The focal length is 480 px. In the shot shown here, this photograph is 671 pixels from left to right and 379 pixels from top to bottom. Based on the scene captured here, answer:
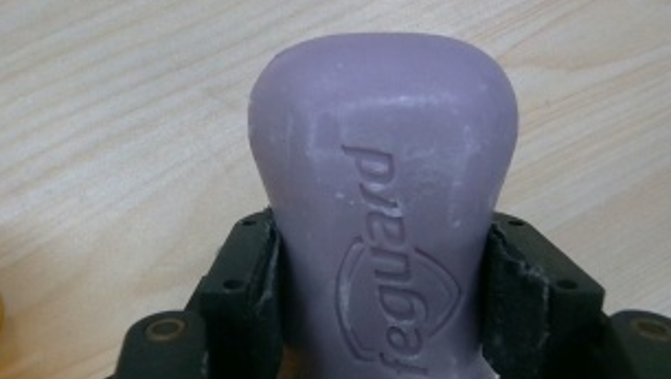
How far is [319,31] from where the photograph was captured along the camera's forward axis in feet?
0.603

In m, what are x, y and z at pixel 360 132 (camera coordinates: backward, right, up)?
(-0.073, 0.004, 0.009)

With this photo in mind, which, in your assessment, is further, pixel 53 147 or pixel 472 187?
pixel 53 147

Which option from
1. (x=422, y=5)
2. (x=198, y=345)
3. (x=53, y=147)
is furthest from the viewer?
(x=422, y=5)

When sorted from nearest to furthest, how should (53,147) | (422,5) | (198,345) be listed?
1. (198,345)
2. (53,147)
3. (422,5)

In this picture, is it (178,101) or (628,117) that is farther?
(628,117)

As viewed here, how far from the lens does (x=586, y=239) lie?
191mm

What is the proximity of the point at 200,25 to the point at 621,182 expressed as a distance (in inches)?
7.02

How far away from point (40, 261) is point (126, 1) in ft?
0.319

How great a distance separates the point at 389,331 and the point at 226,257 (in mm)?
30

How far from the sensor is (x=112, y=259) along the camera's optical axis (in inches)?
6.55

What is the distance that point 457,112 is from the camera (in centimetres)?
7.4

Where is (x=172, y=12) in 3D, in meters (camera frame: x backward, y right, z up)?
(-0.177, -0.060, 0.065)

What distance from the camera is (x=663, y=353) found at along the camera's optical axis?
60mm

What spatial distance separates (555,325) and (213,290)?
5.0 centimetres

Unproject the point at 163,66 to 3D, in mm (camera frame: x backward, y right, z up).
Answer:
(-175, -62, 44)

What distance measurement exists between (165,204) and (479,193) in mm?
125

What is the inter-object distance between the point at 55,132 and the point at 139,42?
0.142 ft

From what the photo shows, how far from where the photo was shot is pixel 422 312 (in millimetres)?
78

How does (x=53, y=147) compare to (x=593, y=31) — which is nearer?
(x=53, y=147)

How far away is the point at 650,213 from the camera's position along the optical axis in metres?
0.196

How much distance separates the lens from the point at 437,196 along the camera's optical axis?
0.247ft

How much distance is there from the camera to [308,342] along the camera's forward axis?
0.081 meters
